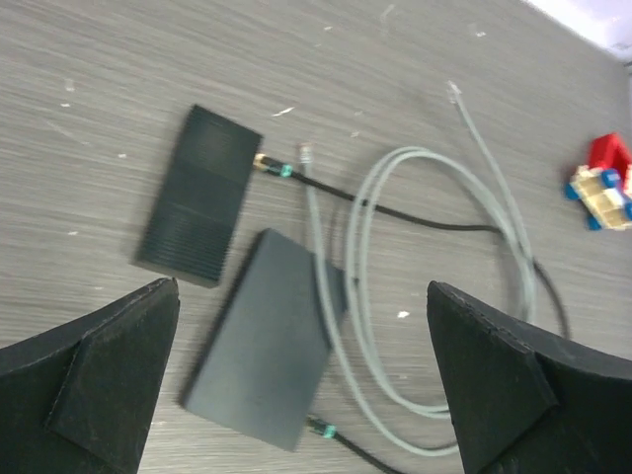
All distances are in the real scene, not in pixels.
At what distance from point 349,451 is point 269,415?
103mm

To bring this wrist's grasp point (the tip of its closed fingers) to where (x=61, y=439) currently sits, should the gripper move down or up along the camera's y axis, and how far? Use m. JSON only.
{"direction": "down", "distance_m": 0.020}

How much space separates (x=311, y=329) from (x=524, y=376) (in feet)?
0.95

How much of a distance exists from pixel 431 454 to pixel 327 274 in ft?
0.71

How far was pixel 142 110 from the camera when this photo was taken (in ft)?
1.16

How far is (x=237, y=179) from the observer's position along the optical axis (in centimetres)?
35.8

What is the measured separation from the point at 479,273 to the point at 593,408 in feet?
1.55

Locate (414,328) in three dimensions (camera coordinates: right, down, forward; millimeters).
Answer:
(103, 96, 450)

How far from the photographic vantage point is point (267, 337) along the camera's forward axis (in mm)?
346

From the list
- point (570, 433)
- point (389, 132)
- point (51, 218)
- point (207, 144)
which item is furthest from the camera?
point (389, 132)

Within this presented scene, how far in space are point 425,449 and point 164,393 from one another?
268 mm

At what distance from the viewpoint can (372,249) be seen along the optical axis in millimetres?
442

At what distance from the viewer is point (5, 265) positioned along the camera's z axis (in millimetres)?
290

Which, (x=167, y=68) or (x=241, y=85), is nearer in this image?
(x=167, y=68)

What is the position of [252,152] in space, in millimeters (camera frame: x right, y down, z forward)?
(-55, -73, 368)

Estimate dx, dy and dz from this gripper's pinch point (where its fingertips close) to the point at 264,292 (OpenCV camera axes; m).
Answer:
(-0.038, 0.027, 0.202)

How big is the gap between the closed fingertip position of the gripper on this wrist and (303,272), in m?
0.22

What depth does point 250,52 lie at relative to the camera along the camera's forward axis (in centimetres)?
41.5

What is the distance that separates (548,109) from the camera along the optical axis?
0.64m

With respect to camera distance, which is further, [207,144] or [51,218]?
[207,144]

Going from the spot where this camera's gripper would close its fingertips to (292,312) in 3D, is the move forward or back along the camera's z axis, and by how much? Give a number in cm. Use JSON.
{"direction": "forward", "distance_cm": 21.1}

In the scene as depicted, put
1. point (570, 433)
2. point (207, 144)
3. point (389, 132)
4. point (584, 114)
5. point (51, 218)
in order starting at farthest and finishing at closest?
point (584, 114) > point (389, 132) > point (207, 144) > point (51, 218) > point (570, 433)

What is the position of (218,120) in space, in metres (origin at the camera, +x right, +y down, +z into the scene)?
(-0.082, -0.097, 0.357)

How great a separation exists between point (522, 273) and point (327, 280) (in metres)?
0.30

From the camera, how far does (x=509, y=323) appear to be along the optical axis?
0.338 feet

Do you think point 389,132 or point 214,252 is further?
point 389,132

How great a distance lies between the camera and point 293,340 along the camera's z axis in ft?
1.17
